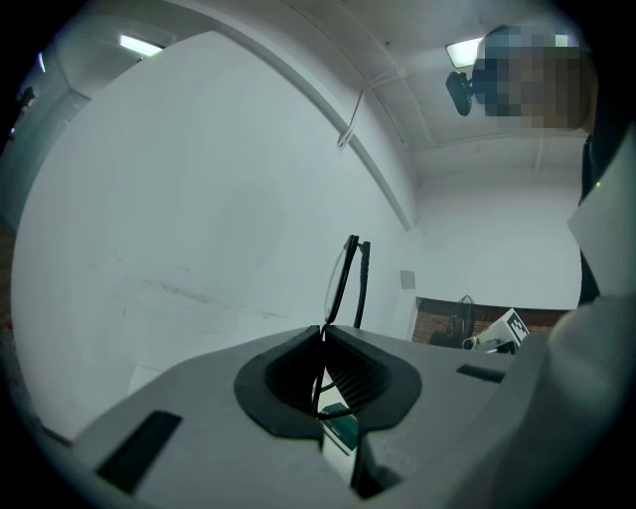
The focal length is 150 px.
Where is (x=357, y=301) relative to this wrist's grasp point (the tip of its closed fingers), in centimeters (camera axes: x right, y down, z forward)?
(23.6, 26.7, 81.2)

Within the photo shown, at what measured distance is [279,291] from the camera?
0.568 m

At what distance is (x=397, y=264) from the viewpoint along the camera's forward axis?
4.582 ft

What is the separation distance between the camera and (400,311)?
1391 mm

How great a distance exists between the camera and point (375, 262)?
107.3cm

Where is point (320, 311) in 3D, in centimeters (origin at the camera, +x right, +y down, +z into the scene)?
(0.6, 29.6, 71.3)

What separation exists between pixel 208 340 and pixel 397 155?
78.95 inches

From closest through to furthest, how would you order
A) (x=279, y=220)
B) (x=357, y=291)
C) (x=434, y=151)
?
(x=279, y=220)
(x=357, y=291)
(x=434, y=151)

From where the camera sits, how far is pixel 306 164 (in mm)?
640

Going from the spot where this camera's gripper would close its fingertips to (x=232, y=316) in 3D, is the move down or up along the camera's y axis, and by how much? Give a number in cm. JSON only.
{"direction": "down", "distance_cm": 16.6}

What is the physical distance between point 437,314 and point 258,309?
5.594 feet

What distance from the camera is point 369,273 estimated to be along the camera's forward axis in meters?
1.016

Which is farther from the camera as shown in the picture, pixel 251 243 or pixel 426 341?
pixel 426 341

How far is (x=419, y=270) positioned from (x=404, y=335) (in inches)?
27.41

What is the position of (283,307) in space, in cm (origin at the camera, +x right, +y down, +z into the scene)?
(-14.4, 22.6, 57.9)

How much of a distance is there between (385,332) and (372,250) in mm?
865

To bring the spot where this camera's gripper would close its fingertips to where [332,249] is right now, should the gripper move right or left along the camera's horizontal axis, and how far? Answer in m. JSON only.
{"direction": "right", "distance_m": 0.059}

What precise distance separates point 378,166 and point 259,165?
35.32 inches

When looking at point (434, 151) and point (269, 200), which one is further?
point (434, 151)

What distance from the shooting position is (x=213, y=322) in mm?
402

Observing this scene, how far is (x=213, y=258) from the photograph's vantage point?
16.12 inches

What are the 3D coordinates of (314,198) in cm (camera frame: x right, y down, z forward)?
(-2.2, -25.1, 67.7)

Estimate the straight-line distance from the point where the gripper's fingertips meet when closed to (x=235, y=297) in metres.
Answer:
0.462

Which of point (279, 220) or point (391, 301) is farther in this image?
point (391, 301)

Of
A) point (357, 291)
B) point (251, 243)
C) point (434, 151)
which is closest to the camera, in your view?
point (251, 243)

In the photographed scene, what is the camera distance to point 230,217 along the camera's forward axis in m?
0.440

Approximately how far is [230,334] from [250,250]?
0.306 m
